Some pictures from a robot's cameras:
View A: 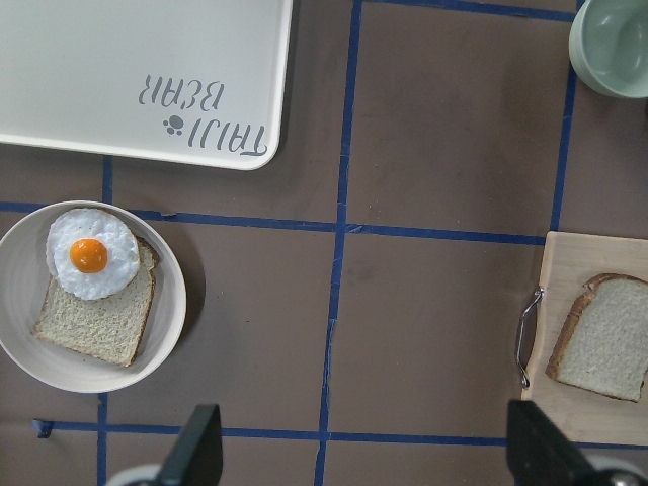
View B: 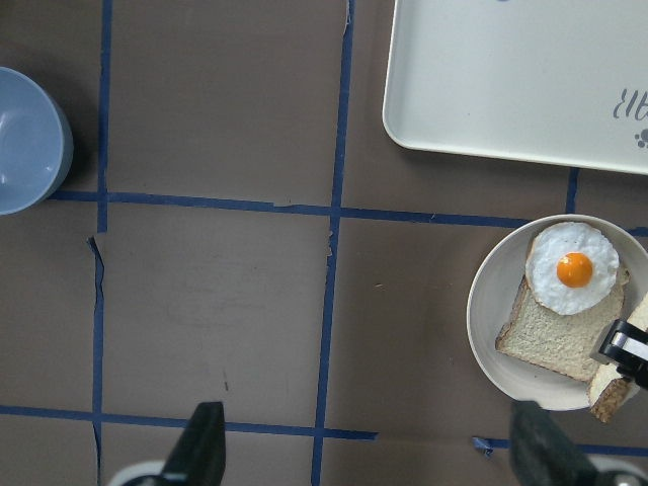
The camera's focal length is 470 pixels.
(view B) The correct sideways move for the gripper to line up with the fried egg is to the right.
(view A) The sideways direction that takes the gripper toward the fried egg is left.
